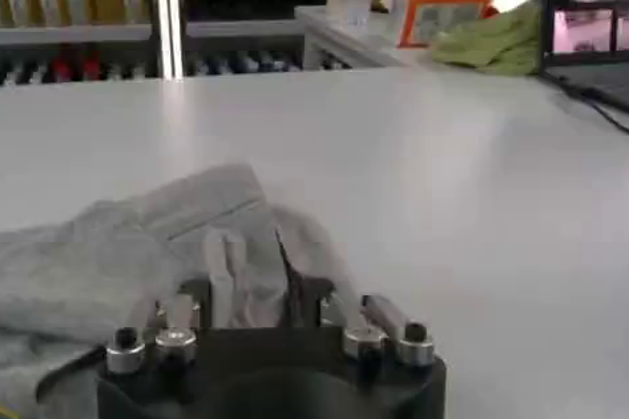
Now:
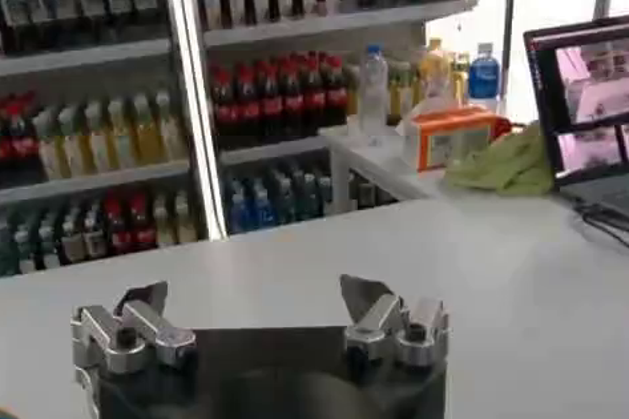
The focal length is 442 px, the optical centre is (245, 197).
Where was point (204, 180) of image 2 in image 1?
[165, 51]
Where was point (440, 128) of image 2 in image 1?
[431, 0]
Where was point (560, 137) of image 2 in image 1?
[557, 15]
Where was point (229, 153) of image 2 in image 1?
[196, 24]
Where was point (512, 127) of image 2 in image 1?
[501, 18]
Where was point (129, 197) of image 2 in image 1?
[82, 63]
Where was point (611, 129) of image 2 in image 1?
[608, 14]
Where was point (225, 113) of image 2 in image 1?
out of view
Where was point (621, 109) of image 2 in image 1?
out of view
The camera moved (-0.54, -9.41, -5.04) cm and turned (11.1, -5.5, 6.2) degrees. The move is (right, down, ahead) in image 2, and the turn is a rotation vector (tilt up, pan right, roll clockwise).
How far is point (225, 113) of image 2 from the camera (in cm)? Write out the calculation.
Same point in image 1: out of view, so can't triangulate
Depth ≈ 133.1 cm
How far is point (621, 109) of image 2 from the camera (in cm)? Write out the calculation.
Same point in image 1: out of view, so can't triangulate
Depth ≈ 66.3 cm
